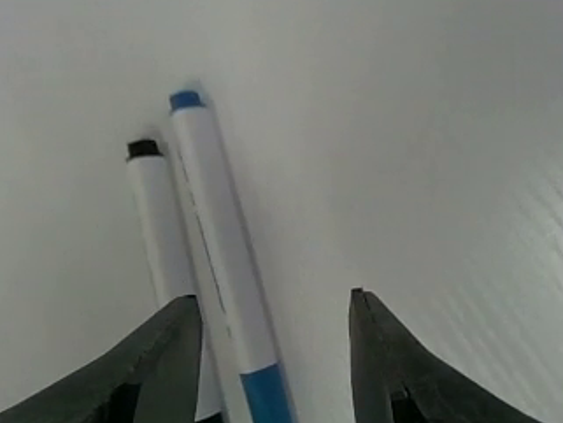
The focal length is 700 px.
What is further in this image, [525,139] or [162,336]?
[525,139]

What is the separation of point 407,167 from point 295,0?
6.6cm

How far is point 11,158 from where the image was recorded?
244mm

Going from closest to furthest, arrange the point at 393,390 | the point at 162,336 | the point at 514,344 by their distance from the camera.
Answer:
the point at 393,390, the point at 162,336, the point at 514,344

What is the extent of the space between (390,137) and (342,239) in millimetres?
35

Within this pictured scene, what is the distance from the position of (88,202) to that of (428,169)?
114 mm

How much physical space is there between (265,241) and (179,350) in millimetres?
104

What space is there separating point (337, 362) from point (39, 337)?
10.3 centimetres

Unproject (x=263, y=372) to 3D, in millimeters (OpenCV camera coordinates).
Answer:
(-5, 50, 217)

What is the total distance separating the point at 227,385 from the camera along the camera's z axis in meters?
0.223

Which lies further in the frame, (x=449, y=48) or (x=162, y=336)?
(x=449, y=48)

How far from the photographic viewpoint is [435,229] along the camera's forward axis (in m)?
0.213

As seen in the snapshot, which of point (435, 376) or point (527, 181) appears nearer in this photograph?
point (435, 376)

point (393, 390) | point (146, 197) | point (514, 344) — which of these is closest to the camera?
point (393, 390)

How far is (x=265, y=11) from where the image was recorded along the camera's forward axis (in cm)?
22.7

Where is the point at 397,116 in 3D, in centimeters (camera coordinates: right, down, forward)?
(3.6, -3.0, 21.7)

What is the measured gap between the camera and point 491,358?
208mm

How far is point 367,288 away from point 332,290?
0.44 inches

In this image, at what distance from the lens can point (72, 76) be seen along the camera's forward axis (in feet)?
0.788

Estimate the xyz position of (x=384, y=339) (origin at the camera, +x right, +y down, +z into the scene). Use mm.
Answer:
(17, 21, 111)

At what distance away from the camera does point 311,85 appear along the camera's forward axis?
0.223 m

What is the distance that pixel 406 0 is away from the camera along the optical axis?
0.218m

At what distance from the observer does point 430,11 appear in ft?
0.711
